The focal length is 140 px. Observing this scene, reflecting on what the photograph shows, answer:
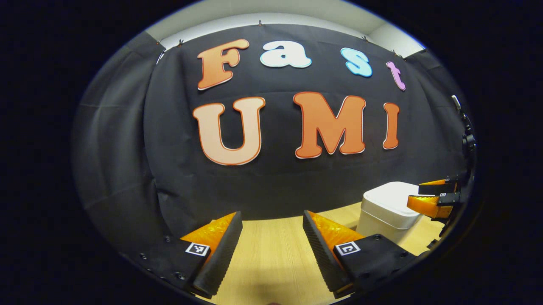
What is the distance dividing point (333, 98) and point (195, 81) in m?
0.682

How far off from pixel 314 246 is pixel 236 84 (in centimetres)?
65.1

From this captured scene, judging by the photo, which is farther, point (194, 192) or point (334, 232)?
point (194, 192)

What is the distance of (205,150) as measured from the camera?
55.8 cm

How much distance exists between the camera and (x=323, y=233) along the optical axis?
0.086 m

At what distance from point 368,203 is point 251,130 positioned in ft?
1.697

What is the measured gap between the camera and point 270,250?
42.1 cm

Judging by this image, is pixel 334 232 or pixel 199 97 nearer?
pixel 334 232

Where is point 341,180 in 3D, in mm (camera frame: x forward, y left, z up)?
(597, -350, -148)

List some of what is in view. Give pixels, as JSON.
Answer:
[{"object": "wooden desk", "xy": [271, 258]}, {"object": "white garbage bin", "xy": [388, 212]}]

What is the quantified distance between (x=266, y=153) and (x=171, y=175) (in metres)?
0.440

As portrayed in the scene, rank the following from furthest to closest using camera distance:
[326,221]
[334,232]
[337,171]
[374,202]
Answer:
[337,171], [374,202], [326,221], [334,232]

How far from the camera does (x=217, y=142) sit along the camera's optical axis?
552 millimetres

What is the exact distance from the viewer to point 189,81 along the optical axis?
51.3 centimetres

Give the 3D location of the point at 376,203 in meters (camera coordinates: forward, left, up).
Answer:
(0.259, -0.286, -0.150)

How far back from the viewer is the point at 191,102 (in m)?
0.529

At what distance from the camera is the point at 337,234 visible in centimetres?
8.1

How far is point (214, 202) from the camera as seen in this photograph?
59.6cm
